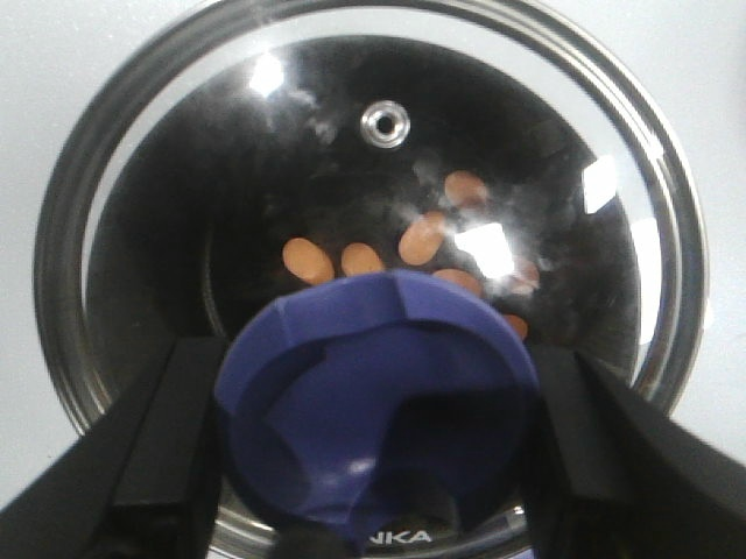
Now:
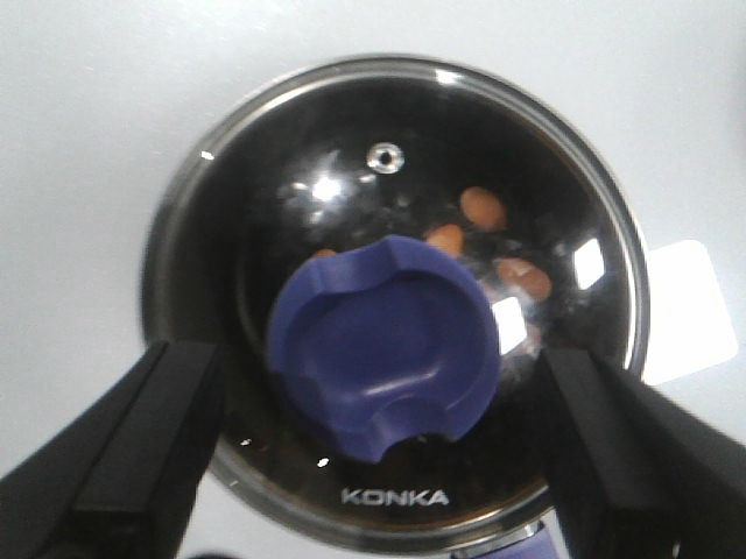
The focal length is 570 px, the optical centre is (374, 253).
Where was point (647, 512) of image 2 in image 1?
on the gripper
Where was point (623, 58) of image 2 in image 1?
[629, 32]
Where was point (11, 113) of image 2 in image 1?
out of view
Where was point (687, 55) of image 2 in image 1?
[697, 29]
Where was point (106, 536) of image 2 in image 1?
on the gripper
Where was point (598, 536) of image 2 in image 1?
on the gripper
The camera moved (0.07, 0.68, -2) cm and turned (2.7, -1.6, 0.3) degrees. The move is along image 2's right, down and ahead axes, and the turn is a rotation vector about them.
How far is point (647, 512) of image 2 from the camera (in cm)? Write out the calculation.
In image 1: it moves with the camera, so can't triangulate
Estimated depth ≈ 7.4 cm
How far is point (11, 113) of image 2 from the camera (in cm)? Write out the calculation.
In image 1: out of view, so can't triangulate
Estimated depth ≈ 29.1 cm
